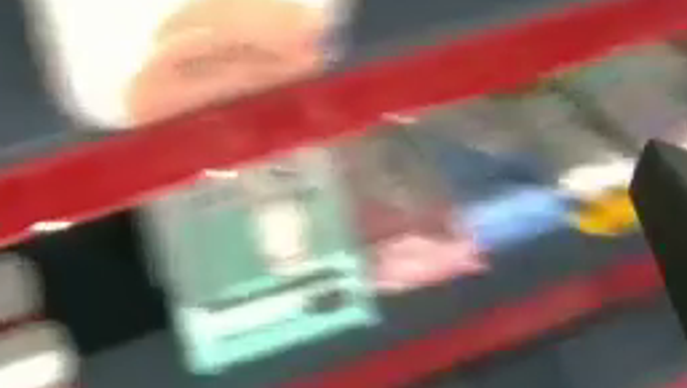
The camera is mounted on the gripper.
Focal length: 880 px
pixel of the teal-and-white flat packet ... [260, 255]
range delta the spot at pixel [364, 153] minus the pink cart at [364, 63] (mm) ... can't see any pink cart
